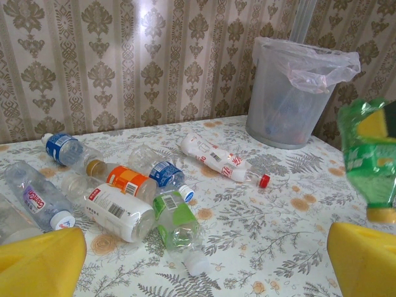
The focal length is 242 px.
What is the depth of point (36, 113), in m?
0.596
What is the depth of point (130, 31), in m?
0.615
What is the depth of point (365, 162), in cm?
29.6
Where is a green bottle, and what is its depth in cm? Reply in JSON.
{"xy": [369, 155], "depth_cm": 29.4}
